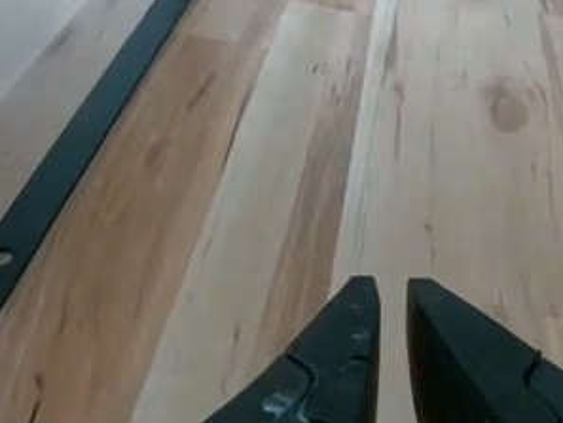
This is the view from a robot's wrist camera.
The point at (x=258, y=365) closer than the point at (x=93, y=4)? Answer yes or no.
Yes.
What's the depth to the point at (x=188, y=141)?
22.7 cm.
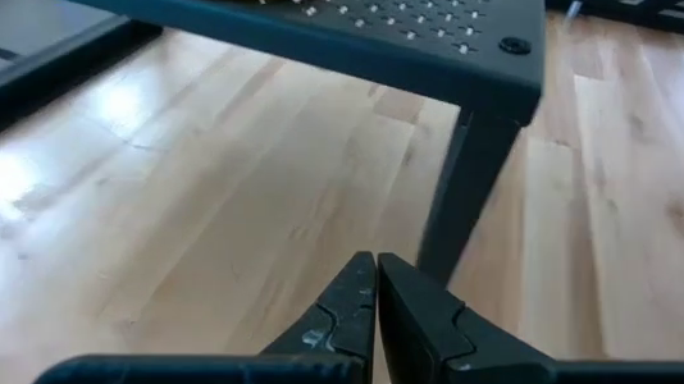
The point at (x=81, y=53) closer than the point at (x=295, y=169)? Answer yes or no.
No.
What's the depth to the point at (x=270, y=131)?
30.6 cm.
